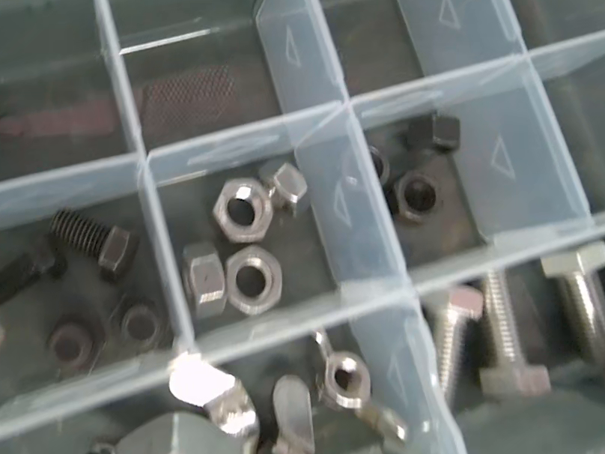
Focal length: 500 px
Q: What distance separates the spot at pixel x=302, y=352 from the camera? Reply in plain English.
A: Relative to the camera, the spot at pixel x=302, y=352 sits at a depth of 21.6 centimetres.
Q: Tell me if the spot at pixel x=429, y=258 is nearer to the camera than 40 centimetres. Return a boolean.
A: true
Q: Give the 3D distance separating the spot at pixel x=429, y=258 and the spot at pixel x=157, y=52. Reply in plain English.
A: distance from the spot at pixel x=429, y=258 to the spot at pixel x=157, y=52 is roughly 14.9 centimetres
